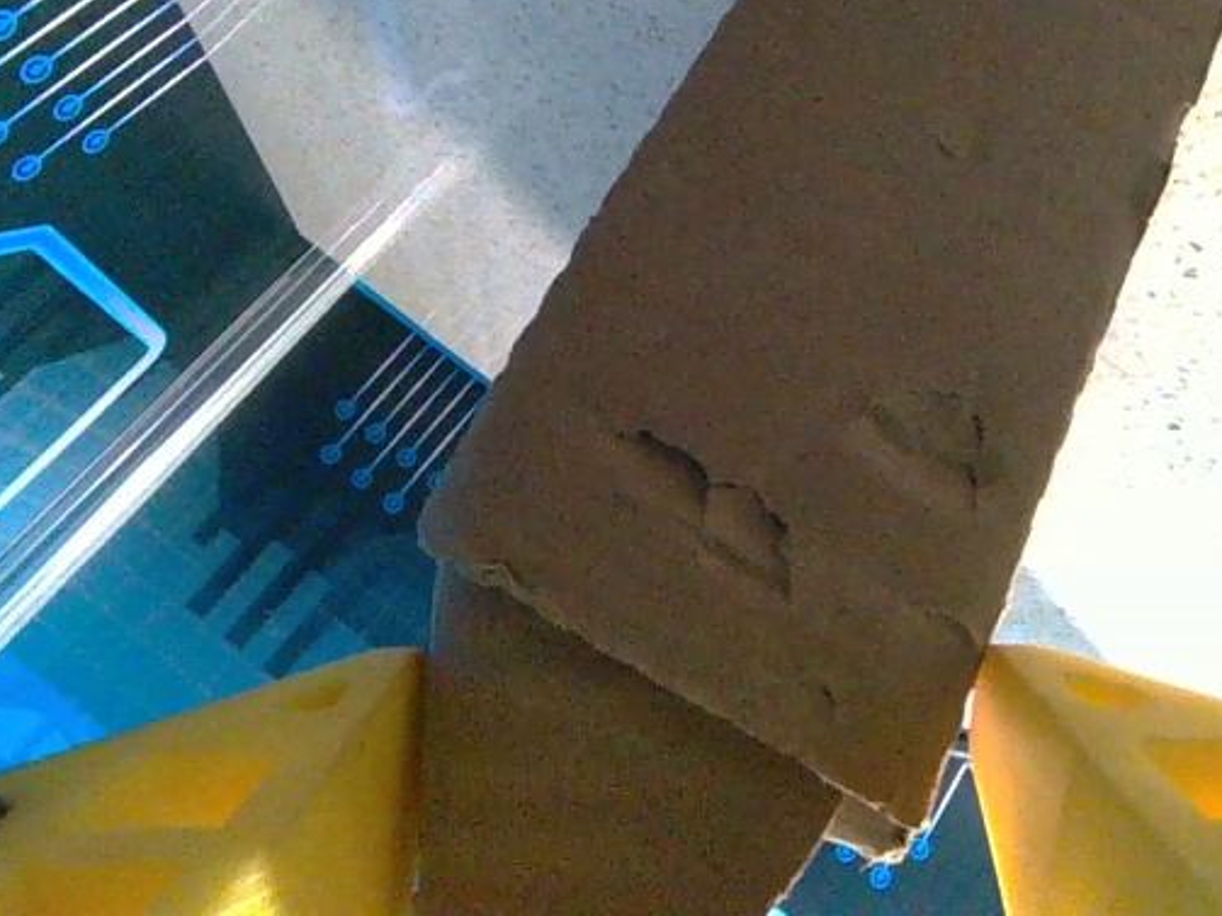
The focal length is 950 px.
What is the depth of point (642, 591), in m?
0.081
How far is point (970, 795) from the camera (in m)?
0.848
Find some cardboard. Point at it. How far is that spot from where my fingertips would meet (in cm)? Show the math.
Where the fingertips would meet: pixel (705, 695), depth ≈ 9.3 cm
Cardboard: pixel (754, 460), depth ≈ 8.4 cm
Forward = object depth − fingertip depth = 8.4 − 9.3 = -0.9 cm
Right of the fingertips ≈ 0.4 cm
Down from the fingertips ≈ -2.4 cm
Distance = √(forward² + right² + down²) = √((-0.9)² + 0.4² + (-2.4)²) = 2.6 cm
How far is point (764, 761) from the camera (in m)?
0.081
